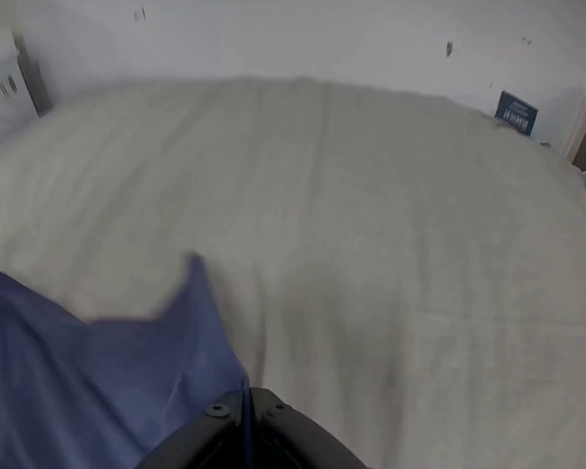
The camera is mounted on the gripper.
range to the spot at pixel (368, 362)	168mm.
which farther the spot at pixel (120, 371) vs the spot at pixel (193, 117)	The spot at pixel (193, 117).
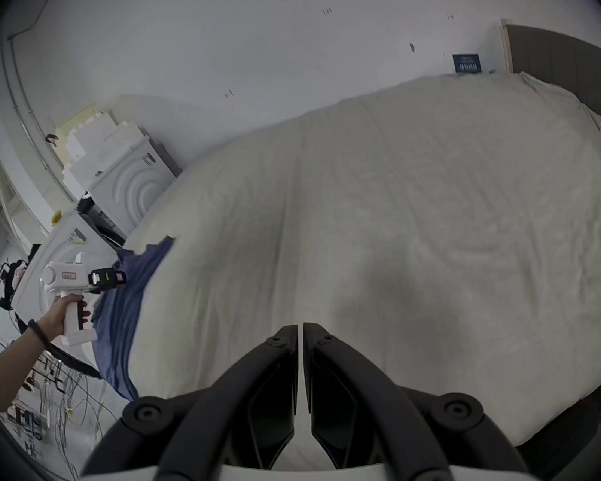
range to the spot at pixel (251, 206)	467mm.
which farther the spot at pixel (466, 119) vs the spot at pixel (133, 214)	The spot at pixel (133, 214).
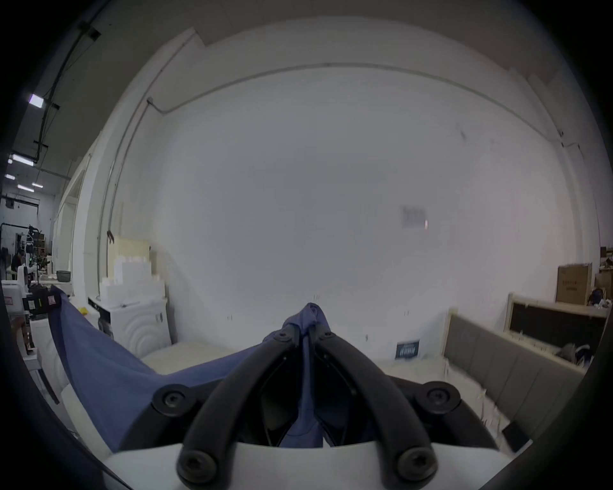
range to the spot at pixel (277, 355)	71mm.
which farther the spot at pixel (322, 306) vs the spot at pixel (178, 223)	The spot at pixel (178, 223).
